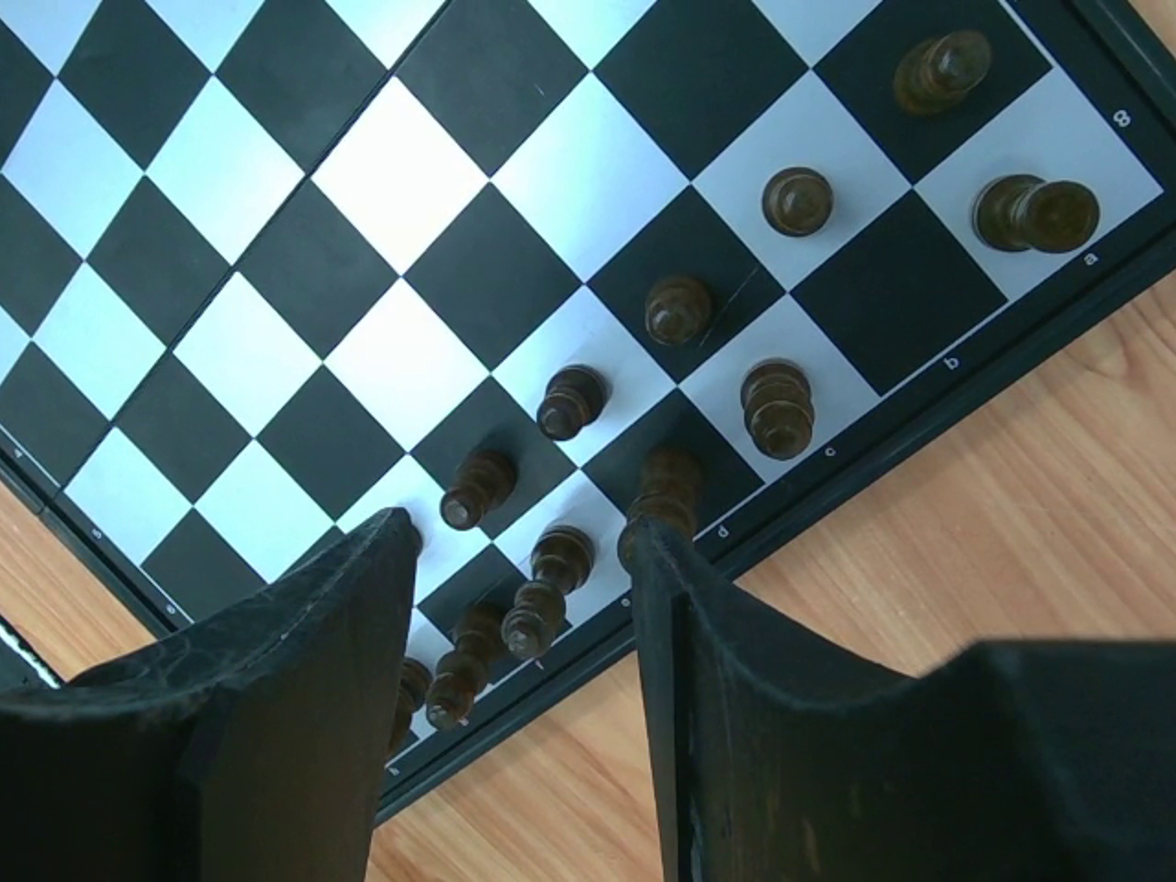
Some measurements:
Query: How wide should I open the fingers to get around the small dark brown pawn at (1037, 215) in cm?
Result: 1.3 cm.
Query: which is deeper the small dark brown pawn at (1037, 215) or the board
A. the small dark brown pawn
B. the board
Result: B.
